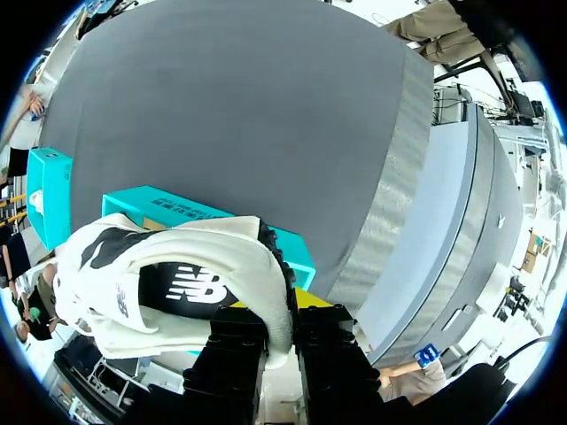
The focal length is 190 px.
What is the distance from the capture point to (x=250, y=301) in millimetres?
82

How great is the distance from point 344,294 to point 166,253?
17.91 inches

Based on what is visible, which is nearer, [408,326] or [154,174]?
[154,174]

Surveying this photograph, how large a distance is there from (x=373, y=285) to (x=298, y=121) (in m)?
0.444

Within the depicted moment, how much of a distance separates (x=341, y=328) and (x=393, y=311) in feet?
2.594

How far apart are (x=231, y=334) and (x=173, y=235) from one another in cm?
6.2

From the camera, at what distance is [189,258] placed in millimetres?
89

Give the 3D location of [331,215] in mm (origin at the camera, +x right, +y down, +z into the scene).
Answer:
(103, -2, 382)

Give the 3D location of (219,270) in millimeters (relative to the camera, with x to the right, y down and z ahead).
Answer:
(-32, 27, 88)

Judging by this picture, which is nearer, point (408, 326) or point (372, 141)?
point (372, 141)

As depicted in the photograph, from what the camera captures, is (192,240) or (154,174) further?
(154,174)

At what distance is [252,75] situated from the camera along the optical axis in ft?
0.992

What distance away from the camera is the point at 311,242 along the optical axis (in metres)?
0.392

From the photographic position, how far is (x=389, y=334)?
0.588 metres

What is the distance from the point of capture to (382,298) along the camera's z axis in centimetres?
69.0

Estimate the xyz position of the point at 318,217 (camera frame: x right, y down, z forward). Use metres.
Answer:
(0.075, 0.001, 0.380)

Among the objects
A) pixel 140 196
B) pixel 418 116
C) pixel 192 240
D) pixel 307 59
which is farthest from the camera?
pixel 418 116

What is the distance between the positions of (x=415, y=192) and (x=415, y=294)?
44.2cm

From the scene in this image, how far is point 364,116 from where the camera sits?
13.21 inches

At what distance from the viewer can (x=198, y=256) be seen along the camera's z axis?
0.292 ft

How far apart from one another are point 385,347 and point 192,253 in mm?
874

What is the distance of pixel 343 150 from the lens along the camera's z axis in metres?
0.352

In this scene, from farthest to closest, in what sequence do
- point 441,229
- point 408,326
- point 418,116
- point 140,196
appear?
point 408,326
point 441,229
point 418,116
point 140,196
